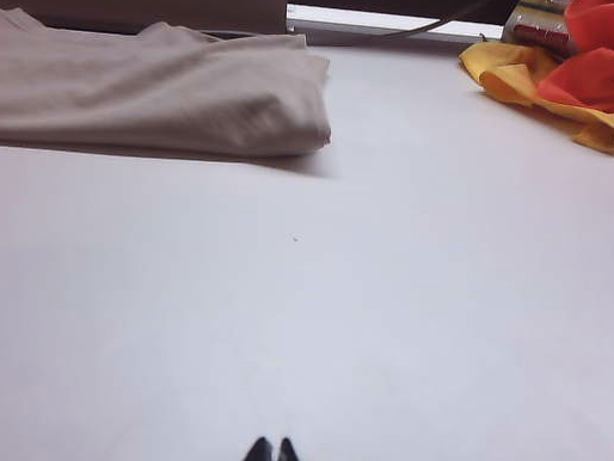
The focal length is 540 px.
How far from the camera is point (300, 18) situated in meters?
0.744

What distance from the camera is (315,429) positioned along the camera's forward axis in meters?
0.239

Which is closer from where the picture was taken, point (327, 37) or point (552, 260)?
point (552, 260)

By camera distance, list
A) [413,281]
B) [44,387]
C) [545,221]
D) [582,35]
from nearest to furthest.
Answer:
[44,387], [413,281], [545,221], [582,35]

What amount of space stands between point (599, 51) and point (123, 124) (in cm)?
45.9

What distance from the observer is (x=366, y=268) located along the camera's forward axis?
13.12 inches

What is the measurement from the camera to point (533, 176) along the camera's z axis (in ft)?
1.487

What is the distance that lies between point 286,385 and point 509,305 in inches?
5.74

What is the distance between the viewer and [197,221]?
35.5 centimetres

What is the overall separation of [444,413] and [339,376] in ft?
0.170

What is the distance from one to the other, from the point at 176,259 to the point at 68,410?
0.358 feet

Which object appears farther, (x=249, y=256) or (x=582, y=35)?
(x=582, y=35)

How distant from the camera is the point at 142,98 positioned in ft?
1.445

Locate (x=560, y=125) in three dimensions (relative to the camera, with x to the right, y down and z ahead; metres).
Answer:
(0.258, -0.106, 0.550)

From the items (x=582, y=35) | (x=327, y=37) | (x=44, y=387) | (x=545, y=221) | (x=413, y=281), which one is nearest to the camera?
(x=44, y=387)

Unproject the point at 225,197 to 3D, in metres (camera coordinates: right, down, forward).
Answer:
(-0.057, -0.023, 0.382)

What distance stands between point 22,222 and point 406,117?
34.7 centimetres

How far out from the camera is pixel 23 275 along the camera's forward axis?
301 mm

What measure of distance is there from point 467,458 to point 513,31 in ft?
1.841

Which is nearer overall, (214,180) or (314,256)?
(314,256)

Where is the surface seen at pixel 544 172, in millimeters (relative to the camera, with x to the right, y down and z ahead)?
(202, -49, 460)

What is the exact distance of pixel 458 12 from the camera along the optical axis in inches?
28.72

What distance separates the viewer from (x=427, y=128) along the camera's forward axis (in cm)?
51.3
